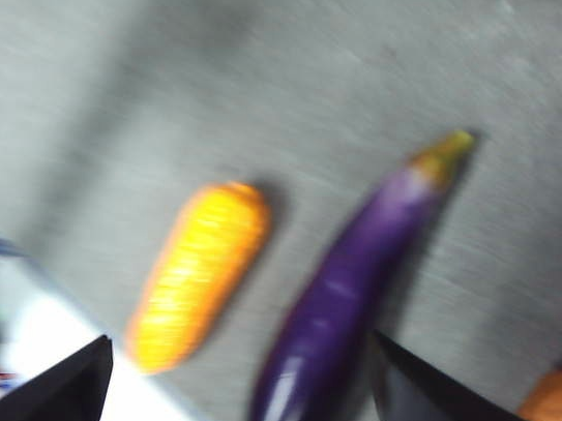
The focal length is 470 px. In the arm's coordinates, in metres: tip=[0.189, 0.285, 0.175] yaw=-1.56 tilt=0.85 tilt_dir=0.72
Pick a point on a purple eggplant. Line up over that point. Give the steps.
Purple eggplant: pixel (309, 364)
Going straight down, the gripper lands at: (408, 350)
Gap right in the picture: about -0.036 m
Gap up in the picture: about -0.008 m
Picture right, in the arm's axes = (cos(yaw), sin(yaw)) = (cos(-1.56), sin(-1.56)) = (0.011, -1.000)
Picture up, in the arm's axes = (-sin(yaw), cos(yaw)) = (1.000, 0.011)
Move = gap right * picture right + gap up * picture up = -0.036 * (0.011, -1.000) + (-0.008) * (1.000, 0.011) = (-0.008, 0.036) m
Target = tip + move = (0.189, 0.285) + (-0.008, 0.036) = (0.181, 0.321) m
Distance to move = sqrt((-0.008)^2 + 0.036^2) = 0.037 m
Already lined up (within 0.02 m)? 0.037 >= 0.02, so no
